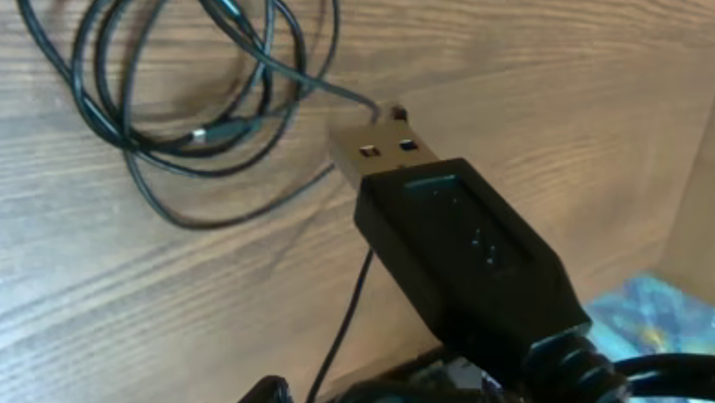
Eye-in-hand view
How far is the spot at pixel [635, 122] from where the picture was taken? Report lengths in inches. No need to be exact. Return JSON.

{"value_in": 27}

dist the spot at pixel [546, 216] to the spot at pixel [76, 207]? Report lengths in inches. No need to be exact. Return JSON.

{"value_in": 19}

Distance from the spot at pixel [589, 72] to the spot at pixel [635, 122]? Report lengths in inches. No need to be exact. Return JSON.

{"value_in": 6}

Now determine: the spot at pixel [546, 216] or the spot at pixel [76, 207], which is farther from the camera? Return JSON.

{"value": "spot at pixel [546, 216]"}

which of the spot at pixel [589, 72] and the spot at pixel [252, 162] does the camera see from farther away
Return JSON.

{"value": "spot at pixel [589, 72]"}

Is the spot at pixel [521, 126] less than 16 inches away from where the picture was taken? Return JSON.

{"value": false}

Please verify whether the lens is less than 60 inches from the spot at pixel [618, 339]. Return JSON.

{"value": true}

